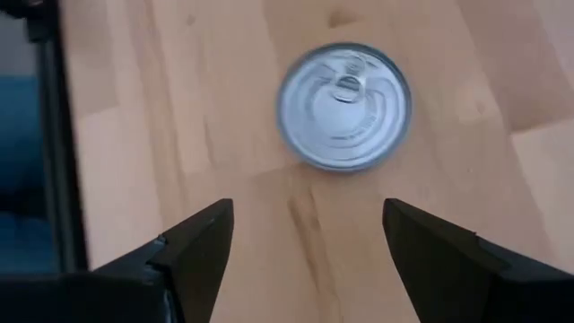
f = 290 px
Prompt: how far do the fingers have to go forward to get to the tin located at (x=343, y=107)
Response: It's 9.5 cm.

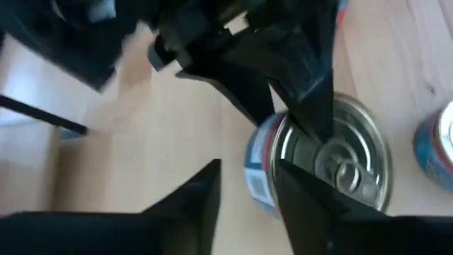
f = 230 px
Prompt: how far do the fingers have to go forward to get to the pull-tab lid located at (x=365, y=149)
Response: It's 2.9 cm.

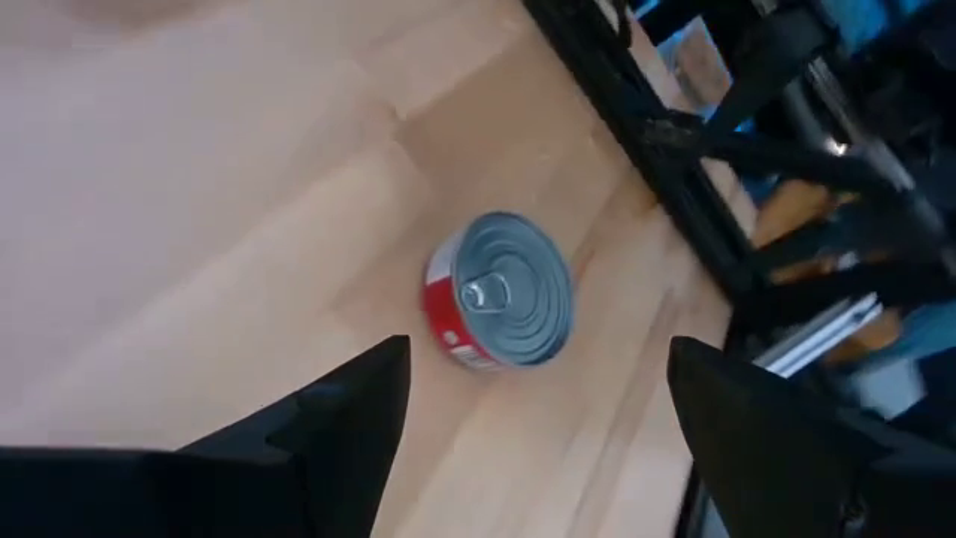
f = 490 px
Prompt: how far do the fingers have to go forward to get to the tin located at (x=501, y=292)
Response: It's 14.2 cm.

